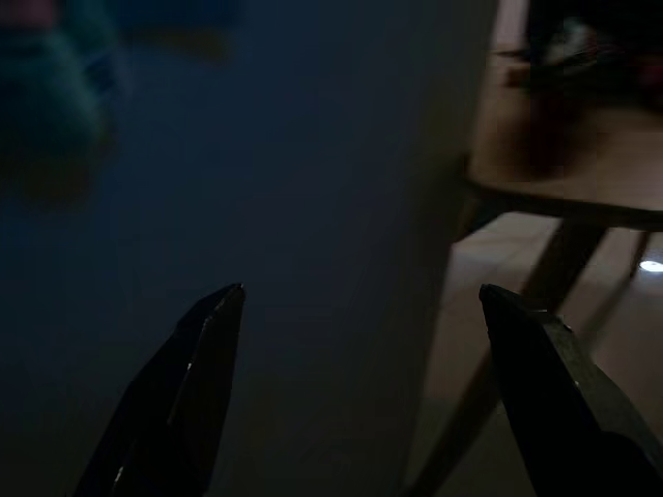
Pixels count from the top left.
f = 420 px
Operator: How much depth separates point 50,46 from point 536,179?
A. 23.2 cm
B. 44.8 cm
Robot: A
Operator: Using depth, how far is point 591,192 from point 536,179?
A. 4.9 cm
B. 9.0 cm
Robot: A
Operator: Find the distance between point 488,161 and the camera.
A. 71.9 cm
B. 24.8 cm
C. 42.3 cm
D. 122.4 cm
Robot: C
